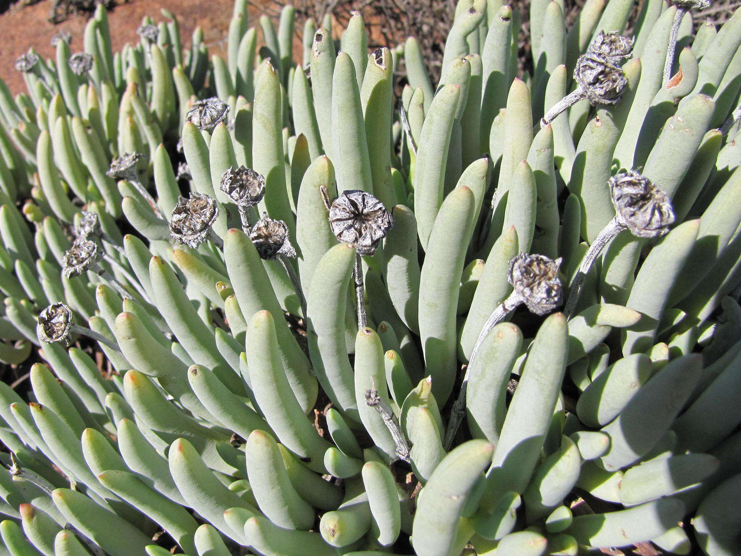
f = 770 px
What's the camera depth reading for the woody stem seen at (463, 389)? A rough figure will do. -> Approximately 0.18 metres
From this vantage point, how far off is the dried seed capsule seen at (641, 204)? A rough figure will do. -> Approximately 0.17 metres
